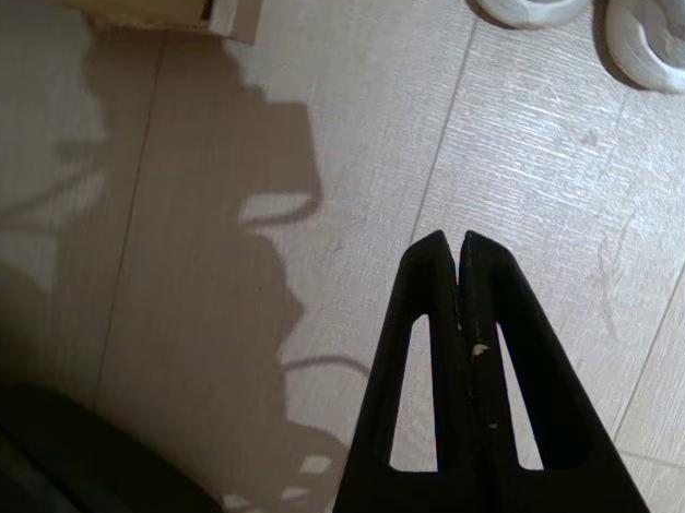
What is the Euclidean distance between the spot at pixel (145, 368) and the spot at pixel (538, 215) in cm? roughly 32.5 centimeters
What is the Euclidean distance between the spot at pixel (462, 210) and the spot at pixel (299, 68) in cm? roughly 15.3 centimeters
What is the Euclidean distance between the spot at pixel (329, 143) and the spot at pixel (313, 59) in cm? roughly 5.9 centimeters
